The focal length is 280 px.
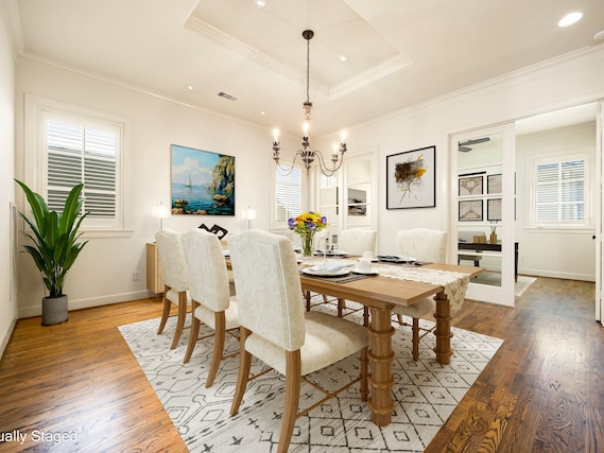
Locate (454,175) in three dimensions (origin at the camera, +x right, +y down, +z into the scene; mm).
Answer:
(2125, -704, 3824)

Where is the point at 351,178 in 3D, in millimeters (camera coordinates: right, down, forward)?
(928, -881, 5104)

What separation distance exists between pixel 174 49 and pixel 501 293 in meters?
4.73

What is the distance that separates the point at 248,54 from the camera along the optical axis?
2999 mm

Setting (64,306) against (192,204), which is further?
(192,204)

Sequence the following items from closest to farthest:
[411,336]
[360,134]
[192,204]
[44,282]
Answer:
[411,336], [44,282], [192,204], [360,134]

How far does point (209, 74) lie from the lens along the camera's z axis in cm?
332

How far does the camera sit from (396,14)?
237 cm

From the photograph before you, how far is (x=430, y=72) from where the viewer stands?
3.27 m

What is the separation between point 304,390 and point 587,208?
20.6 ft

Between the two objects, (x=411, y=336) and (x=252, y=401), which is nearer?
(x=252, y=401)

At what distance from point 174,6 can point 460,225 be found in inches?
159

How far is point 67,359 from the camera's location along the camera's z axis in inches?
82.3

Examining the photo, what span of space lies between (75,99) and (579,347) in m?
5.66

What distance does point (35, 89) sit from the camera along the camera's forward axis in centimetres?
302

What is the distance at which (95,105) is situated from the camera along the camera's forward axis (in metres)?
3.37

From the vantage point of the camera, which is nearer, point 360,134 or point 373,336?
point 373,336

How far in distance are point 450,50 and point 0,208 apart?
4.37 metres

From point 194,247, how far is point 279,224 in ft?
11.5

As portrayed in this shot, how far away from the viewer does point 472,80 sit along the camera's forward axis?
3433 mm

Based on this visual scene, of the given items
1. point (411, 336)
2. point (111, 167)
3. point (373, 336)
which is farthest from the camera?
point (111, 167)

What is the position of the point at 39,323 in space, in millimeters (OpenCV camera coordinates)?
(-2696, 996, 2825)

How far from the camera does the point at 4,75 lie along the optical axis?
7.71ft
